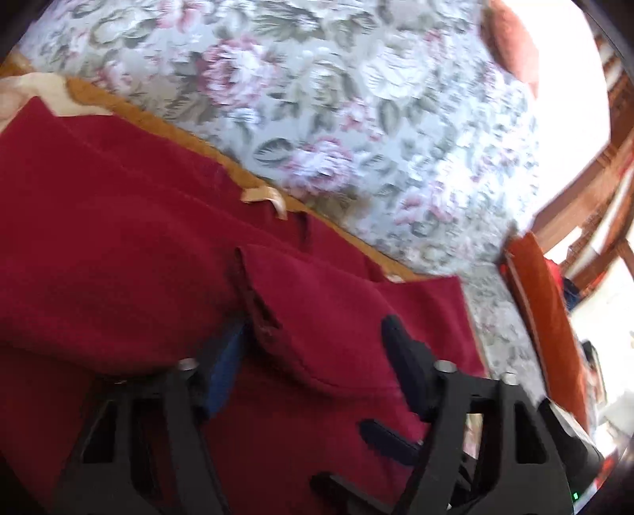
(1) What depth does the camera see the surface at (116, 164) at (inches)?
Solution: 4.3 inches
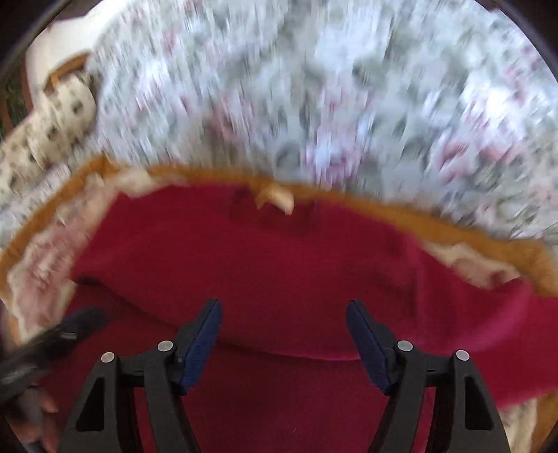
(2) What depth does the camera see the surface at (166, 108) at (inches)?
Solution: 11.6 inches
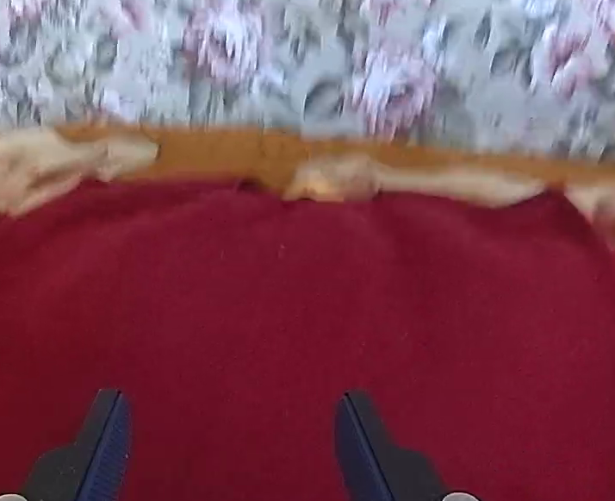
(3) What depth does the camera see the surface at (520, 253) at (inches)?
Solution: 11.3 inches
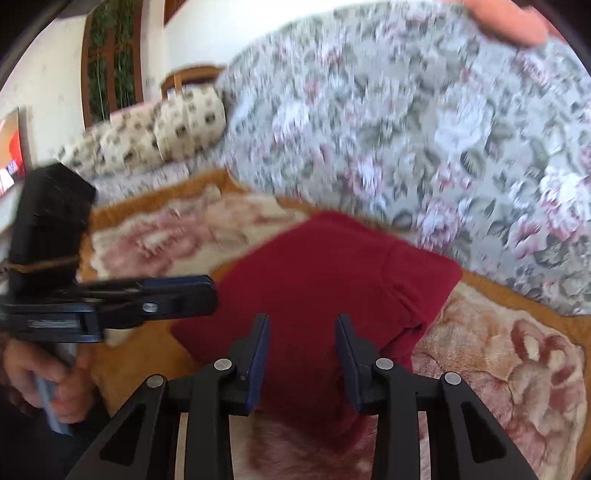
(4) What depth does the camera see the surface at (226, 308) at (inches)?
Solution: 7.2 inches
